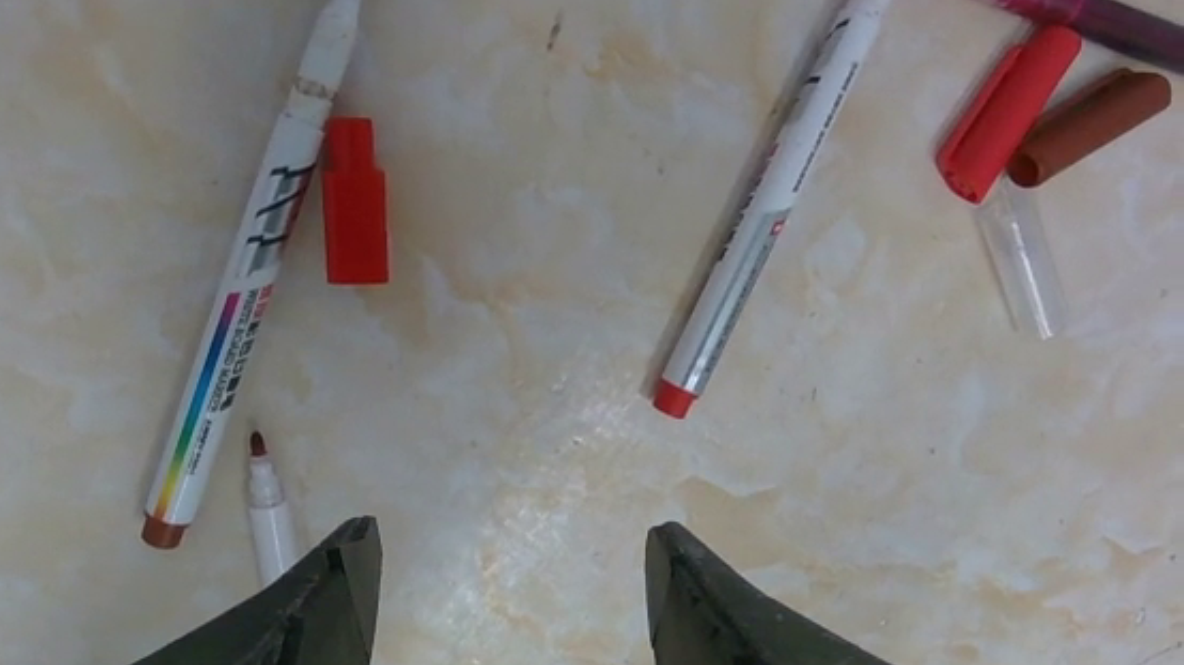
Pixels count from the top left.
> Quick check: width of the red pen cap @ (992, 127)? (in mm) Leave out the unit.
14
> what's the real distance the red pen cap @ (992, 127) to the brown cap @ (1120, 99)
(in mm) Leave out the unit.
35
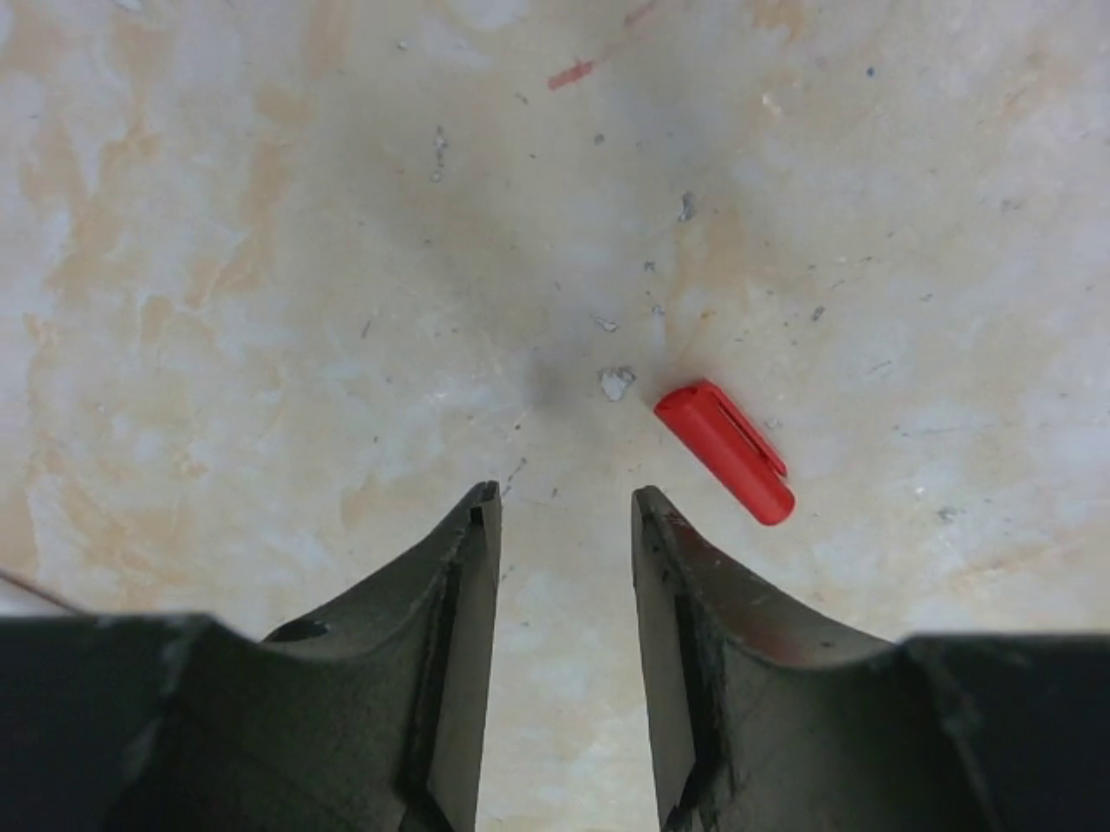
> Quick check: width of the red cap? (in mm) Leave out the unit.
14
